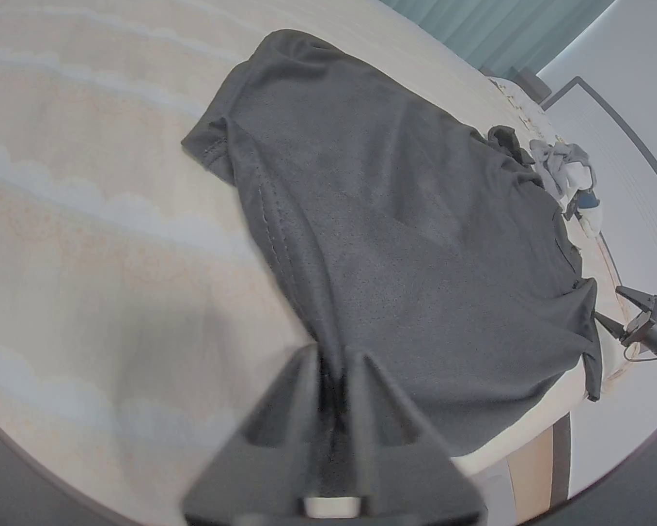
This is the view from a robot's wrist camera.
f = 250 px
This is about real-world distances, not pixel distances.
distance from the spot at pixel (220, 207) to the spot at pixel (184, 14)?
Best guess: 21.4 cm.
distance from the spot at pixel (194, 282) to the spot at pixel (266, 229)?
Best guess: 4.0 cm.
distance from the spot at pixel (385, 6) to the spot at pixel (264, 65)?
Best guess: 106.1 cm.
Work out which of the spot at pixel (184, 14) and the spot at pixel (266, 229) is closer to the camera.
The spot at pixel (266, 229) is the nearer one.
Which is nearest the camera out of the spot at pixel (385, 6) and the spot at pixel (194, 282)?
I'd say the spot at pixel (194, 282).
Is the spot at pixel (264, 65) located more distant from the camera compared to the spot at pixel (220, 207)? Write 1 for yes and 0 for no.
1
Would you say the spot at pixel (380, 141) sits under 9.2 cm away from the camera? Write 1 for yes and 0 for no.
0
